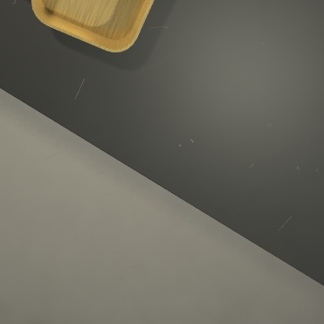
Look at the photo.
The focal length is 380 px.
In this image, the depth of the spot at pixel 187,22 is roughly 39 cm.
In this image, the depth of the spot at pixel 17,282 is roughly 186 cm.
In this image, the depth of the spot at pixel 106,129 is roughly 45 cm.
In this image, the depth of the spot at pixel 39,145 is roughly 148 cm.
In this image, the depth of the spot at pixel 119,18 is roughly 38 cm.
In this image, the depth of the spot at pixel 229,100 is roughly 45 cm.
